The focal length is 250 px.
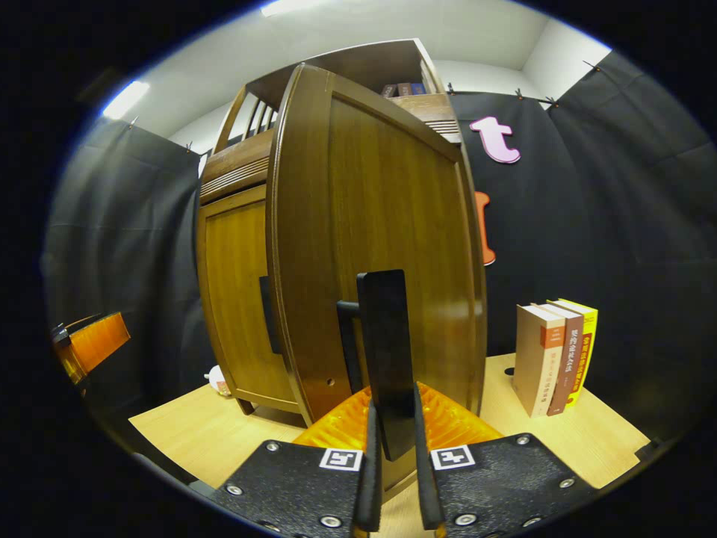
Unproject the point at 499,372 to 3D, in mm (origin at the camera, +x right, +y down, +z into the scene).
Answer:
(464, 402, 634)

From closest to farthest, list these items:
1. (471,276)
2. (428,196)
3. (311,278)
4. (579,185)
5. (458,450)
(458,450)
(311,278)
(428,196)
(471,276)
(579,185)

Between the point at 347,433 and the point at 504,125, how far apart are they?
4.175ft

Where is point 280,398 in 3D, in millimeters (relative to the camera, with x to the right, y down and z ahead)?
(-191, 331, 453)

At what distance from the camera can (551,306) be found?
0.41m

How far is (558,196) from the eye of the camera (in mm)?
694

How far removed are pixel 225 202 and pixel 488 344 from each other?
3.338 ft

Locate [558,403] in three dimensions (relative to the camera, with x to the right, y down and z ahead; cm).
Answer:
(42.5, 34.3, 30.1)

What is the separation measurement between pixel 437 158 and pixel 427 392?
0.32m

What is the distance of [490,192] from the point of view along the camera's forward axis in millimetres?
801

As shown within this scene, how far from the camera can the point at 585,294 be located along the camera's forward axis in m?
0.65

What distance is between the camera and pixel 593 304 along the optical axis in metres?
0.63

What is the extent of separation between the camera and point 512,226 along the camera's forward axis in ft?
2.55

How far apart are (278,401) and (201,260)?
1.335ft

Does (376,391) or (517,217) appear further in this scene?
(517,217)

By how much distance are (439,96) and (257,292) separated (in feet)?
1.87

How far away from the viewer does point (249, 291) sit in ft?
1.45

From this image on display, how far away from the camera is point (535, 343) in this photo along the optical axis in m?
0.38

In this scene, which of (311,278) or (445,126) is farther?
(445,126)

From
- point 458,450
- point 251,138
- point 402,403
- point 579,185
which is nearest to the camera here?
point 458,450

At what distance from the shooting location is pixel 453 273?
28.8 centimetres

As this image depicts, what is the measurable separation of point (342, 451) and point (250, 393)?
557 mm

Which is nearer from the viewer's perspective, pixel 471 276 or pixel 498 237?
pixel 471 276
